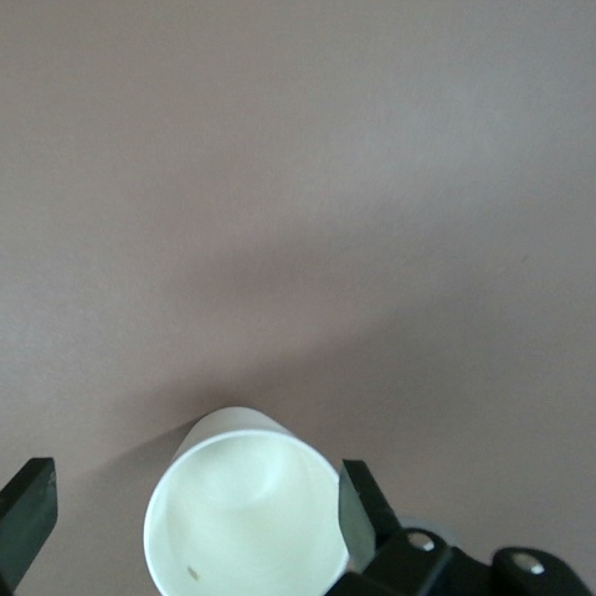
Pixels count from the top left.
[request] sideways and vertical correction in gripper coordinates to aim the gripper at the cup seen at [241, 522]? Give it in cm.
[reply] The in-plane displacement from the gripper axis to the cup seen at [241, 522] amounts to 1.7 centimetres right and 5.5 centimetres down.
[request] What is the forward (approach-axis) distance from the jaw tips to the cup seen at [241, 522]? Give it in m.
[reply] For the fingertips to be even with the cup seen at [241, 522], the arm must advance 0.073 metres.
